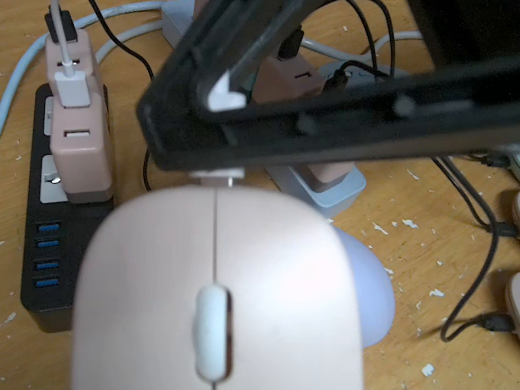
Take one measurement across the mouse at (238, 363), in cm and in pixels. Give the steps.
True size: about 5.2 cm
Opposite edges: (72, 363), (361, 363)
Apparent size = 361 - 72 = 289 px
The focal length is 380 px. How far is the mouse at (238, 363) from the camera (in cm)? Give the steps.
Depth = focal length * true size / apparent size = 380 * 5.2 / 289 = 6.8 cm
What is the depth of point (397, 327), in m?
0.23
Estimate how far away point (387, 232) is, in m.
0.27
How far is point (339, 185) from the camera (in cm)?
24.9
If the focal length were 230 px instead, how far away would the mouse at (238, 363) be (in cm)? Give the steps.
Depth = focal length * true size / apparent size = 230 * 5.2 / 289 = 4.1 cm
